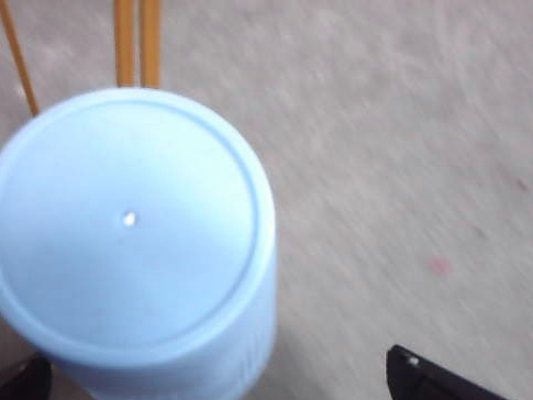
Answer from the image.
<question>In the tool frame, where vertically is the pale blue cup located at (125,219) compared with the gripper's line of pointing in m? Leave out the unit. Count down as positive.</question>
<answer>-0.044</answer>
<question>In image terms, is the pale blue cup located at (125,219) left of the end effector?</question>
<answer>yes</answer>
<question>Tell me how far into the scene the pale blue cup located at (125,219) sits, measured from the camera. [m] Leave out the unit.</question>
<answer>0.103</answer>
